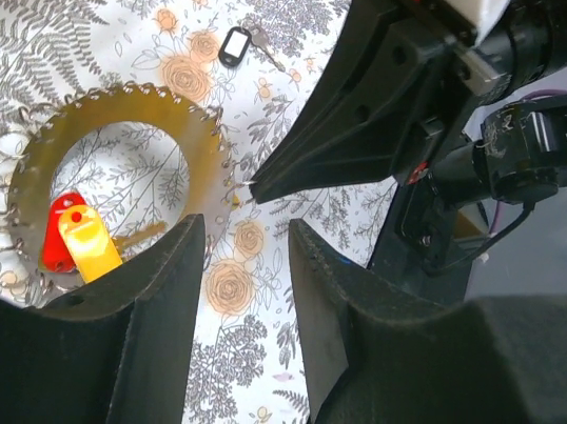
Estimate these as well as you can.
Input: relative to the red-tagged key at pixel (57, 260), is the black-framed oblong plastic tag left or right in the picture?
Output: right
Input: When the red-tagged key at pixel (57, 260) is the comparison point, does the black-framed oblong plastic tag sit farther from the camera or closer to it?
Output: farther
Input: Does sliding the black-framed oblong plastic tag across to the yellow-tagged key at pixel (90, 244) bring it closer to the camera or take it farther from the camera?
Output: closer
